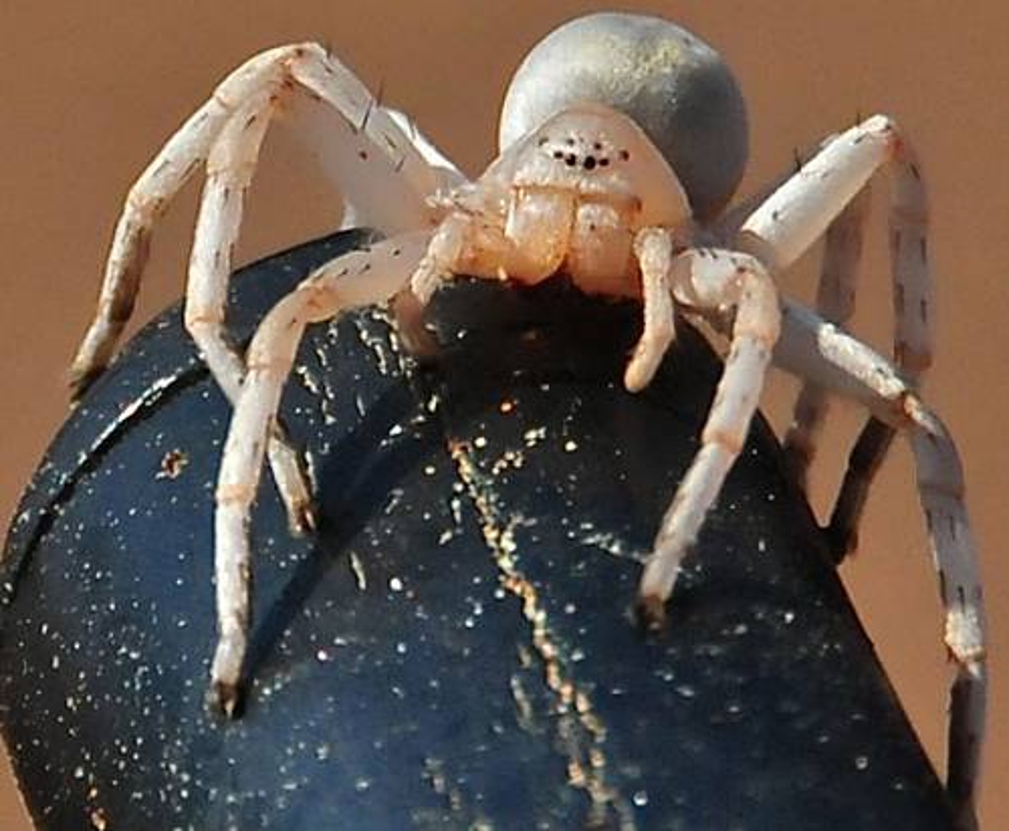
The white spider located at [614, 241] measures 0.5in across.
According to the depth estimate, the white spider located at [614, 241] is 2.2in from the camera.
